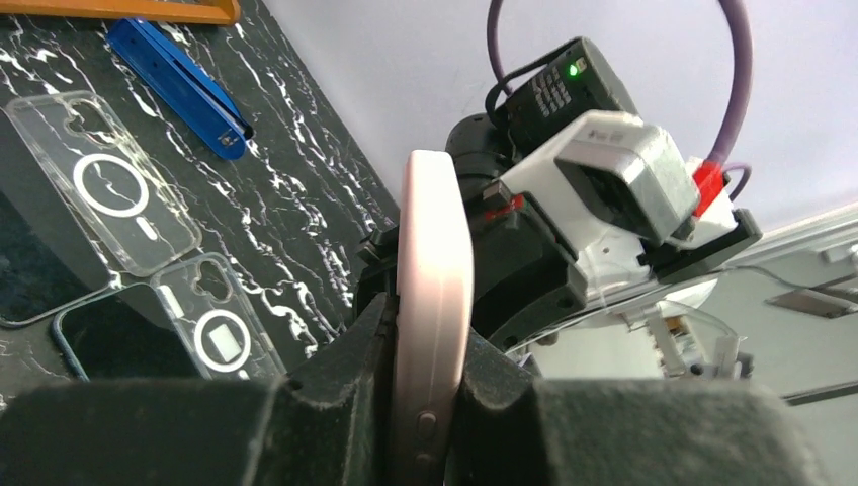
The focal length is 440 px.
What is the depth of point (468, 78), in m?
0.707
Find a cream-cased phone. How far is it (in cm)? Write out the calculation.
Location: (436, 250)
Edge pixels: (398, 317), (469, 320)
Span in pixels = √((469 − 398)² + (320 − 317)²) = 71 px
Real span ≈ 1.4 cm
Distance = focal length × real span / span in pixels = 440 × 1.4 / 71 = 8.7 cm
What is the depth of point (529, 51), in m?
0.670
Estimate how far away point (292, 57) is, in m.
0.687
